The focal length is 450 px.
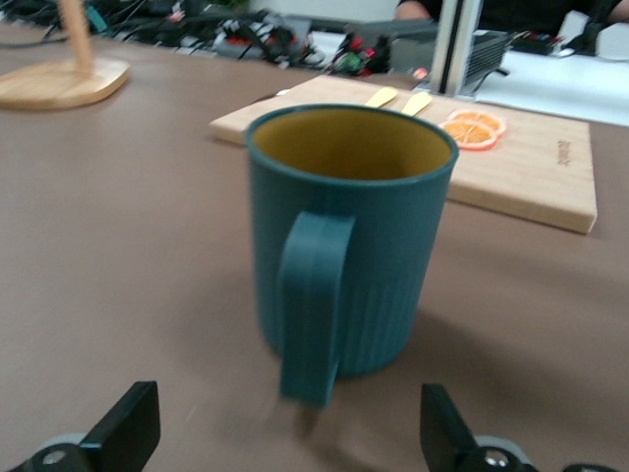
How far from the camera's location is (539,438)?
0.566 feet

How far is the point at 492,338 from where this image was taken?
0.717 feet

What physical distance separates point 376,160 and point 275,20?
2.412ft

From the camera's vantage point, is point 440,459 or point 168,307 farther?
point 168,307

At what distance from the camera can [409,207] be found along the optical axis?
149mm

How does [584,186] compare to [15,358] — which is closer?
[15,358]

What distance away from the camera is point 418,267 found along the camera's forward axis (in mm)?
174

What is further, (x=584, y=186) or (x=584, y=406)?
(x=584, y=186)

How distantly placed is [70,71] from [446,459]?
0.643 m

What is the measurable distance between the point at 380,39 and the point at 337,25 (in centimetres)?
39.8

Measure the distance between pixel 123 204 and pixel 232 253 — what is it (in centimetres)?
10.1

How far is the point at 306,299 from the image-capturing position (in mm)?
134

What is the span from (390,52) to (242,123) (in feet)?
1.468

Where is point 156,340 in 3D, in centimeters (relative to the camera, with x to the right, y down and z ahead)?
(-7.3, 4.9, 20.5)

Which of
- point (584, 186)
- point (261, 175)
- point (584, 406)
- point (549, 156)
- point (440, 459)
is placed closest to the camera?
point (440, 459)

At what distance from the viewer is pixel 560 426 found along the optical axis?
0.178 m

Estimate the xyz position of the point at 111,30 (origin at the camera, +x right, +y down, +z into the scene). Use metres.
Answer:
(-0.403, -0.409, 0.883)

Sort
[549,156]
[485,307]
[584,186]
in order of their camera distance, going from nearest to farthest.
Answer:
1. [485,307]
2. [584,186]
3. [549,156]

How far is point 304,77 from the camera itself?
0.661m

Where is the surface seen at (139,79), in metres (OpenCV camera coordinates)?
(-0.237, -0.211, 0.600)

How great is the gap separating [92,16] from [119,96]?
19.67 inches

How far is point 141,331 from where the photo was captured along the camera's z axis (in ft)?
0.689

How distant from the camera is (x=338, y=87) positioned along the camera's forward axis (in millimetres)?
551
